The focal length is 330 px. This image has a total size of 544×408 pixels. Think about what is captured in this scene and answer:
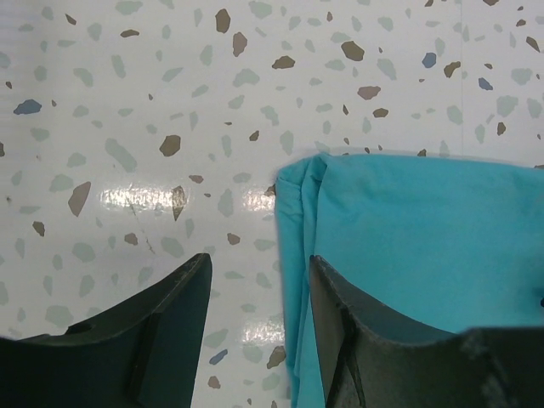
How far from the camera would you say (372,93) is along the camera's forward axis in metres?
0.285

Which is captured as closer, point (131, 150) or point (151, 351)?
point (151, 351)

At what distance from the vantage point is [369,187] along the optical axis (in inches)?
10.45

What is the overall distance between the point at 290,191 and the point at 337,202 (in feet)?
0.124

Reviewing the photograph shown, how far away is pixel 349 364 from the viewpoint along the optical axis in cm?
7.2

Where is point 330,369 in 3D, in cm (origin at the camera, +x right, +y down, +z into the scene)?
(1.5, 4.8, 9.7)

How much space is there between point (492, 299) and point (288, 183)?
19.1 centimetres

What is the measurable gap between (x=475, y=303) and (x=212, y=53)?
29.4cm

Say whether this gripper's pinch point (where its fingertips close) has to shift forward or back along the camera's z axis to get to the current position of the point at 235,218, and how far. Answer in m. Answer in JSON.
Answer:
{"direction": "forward", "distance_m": 0.118}

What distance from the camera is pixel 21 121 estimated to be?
0.250 metres

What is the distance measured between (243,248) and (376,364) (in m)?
0.217

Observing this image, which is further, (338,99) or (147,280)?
(338,99)

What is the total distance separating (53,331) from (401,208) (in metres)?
0.285

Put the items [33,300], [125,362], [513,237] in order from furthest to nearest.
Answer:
[513,237] → [33,300] → [125,362]

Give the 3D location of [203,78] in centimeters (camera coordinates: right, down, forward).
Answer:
(-6.0, -10.4, 26.8)

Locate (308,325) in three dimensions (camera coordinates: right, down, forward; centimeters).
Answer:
(2.4, 9.0, 24.9)

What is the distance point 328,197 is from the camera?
258mm

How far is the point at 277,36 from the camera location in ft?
0.910

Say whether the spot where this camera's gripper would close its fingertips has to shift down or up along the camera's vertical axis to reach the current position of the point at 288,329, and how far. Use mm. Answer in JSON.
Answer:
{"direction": "down", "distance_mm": 73}

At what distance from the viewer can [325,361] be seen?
10.3cm

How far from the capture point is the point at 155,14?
0.266 meters

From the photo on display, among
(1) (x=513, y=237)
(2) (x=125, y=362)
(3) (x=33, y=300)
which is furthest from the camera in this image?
(1) (x=513, y=237)

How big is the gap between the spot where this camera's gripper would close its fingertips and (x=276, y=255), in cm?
12.2

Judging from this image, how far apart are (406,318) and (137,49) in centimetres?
27.8

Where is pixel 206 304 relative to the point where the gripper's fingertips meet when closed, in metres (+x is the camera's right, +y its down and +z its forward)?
(-0.021, 0.016, -0.012)

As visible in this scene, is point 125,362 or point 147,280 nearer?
point 125,362

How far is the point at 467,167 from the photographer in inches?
11.01
